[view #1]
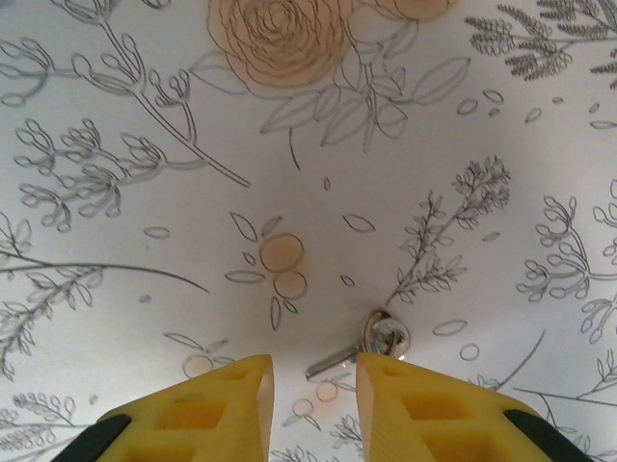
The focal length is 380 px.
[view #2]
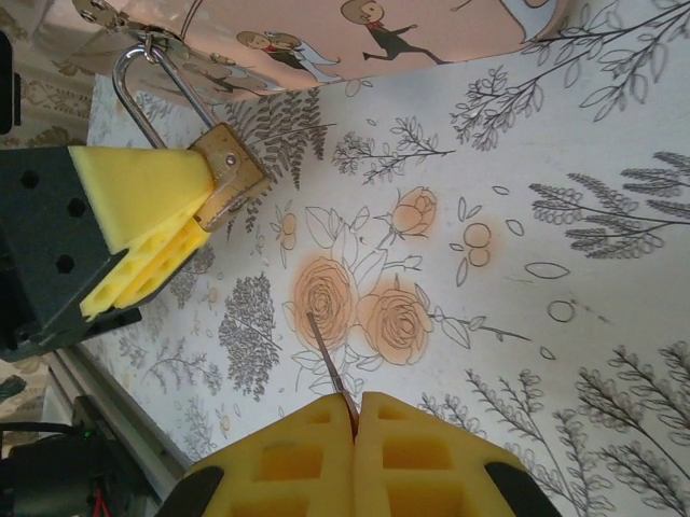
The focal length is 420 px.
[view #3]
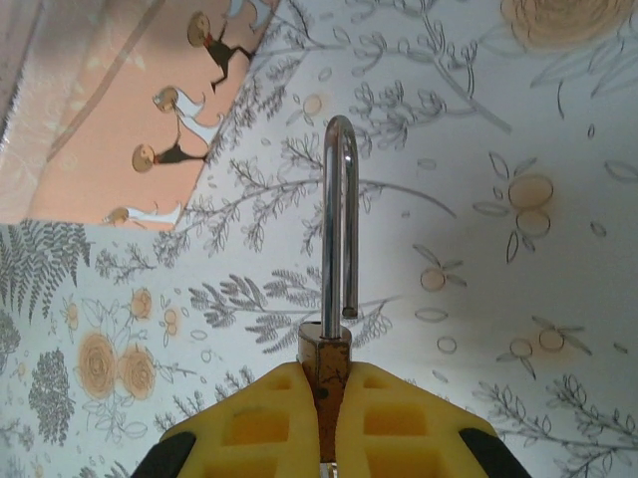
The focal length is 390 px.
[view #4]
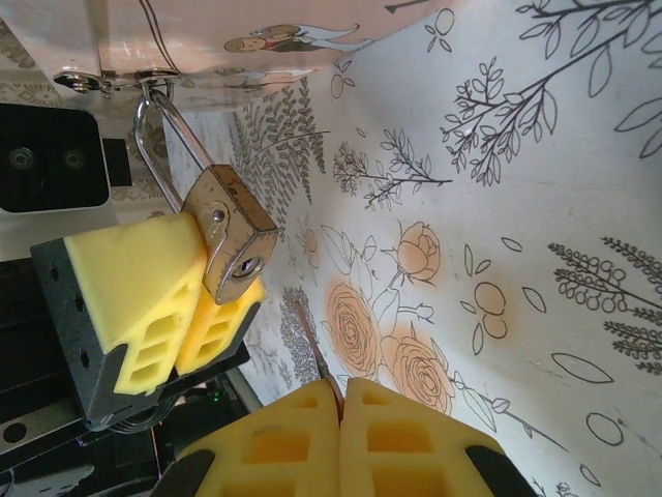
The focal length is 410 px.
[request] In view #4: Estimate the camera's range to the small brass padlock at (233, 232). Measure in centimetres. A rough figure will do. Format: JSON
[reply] {"result_cm": 10}
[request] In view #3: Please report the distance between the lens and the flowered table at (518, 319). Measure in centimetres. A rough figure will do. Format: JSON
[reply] {"result_cm": 12}
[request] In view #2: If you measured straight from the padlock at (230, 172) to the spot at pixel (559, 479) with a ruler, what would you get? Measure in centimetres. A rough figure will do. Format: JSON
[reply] {"result_cm": 13}
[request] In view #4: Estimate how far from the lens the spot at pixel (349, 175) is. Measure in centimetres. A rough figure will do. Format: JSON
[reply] {"result_cm": 14}
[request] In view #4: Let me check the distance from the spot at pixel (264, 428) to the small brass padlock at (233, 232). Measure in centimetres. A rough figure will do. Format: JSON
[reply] {"result_cm": 5}
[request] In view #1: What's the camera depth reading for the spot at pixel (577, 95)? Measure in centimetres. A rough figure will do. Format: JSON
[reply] {"result_cm": 11}
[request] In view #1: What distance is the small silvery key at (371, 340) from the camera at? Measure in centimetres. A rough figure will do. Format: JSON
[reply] {"result_cm": 12}
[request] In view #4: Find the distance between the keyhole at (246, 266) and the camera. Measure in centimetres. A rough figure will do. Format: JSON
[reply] {"result_cm": 11}
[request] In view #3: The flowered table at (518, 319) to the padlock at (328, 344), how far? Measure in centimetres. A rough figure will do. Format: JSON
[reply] {"result_cm": 7}
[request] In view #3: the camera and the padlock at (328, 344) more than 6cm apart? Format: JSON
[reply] {"result": true}
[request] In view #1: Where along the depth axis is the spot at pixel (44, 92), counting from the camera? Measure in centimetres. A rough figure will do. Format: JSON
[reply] {"result_cm": 10}
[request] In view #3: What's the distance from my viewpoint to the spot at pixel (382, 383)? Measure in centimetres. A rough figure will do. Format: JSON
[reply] {"result_cm": 8}
